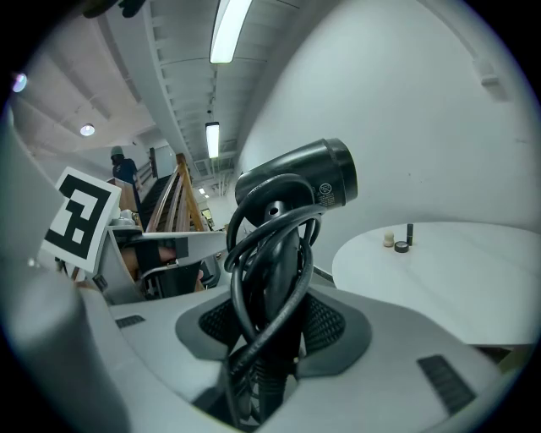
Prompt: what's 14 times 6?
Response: 14 times 6 is 84.

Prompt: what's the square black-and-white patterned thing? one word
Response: Marker

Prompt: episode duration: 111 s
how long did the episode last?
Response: 111 s

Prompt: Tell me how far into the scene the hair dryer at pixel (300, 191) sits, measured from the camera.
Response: 0.107 m

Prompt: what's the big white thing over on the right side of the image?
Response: It's a white table with a rounded edge.

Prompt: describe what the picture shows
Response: A gripper's wrist camera view of a black hair dryer with its cord bundled around it, with a white table to the right, a black-and-white marker to the left and shelving in the background of a white room.

